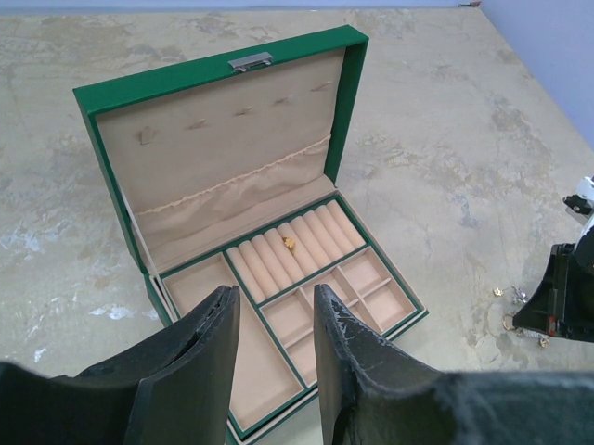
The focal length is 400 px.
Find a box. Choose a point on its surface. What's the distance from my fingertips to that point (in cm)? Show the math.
Where the fingertips would meet: at (275, 293), depth ≈ 14.8 cm
Box: at (217, 129), depth ≈ 31.6 cm
Ahead = object depth − fingertip depth = 31.6 − 14.8 = 16.8 cm
Right of the fingertips ≈ -5.5 cm
Down from the fingertips ≈ -10.2 cm
Total distance = √(ahead² + right² + down²) = √(16.8² + (-5.5)² + (-10.2)²) = 20.4 cm
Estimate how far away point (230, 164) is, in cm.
35.4
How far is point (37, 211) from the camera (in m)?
0.416
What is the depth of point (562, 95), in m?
0.760
